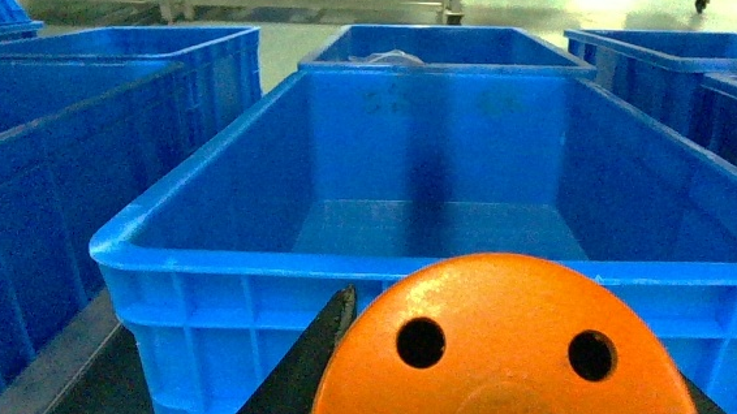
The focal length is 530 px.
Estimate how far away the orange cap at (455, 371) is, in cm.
6.5
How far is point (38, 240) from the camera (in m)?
0.370
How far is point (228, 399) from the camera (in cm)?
22.5
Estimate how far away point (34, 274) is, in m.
0.366
